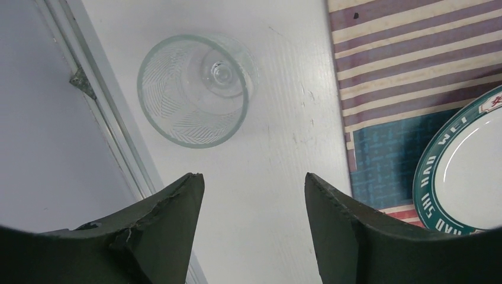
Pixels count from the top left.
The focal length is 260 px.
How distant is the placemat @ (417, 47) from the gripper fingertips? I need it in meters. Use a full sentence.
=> The distance separating the placemat @ (417, 47) from the fingertips is 0.195 meters.
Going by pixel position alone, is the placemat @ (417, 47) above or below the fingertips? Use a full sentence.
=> In the picture, the placemat @ (417, 47) is above the fingertips.
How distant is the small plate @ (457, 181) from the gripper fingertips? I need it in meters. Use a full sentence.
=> The distance separating the small plate @ (457, 181) from the fingertips is 0.244 meters.
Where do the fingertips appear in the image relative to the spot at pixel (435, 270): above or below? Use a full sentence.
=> The fingertips appear above the spot at pixel (435, 270) in the image.
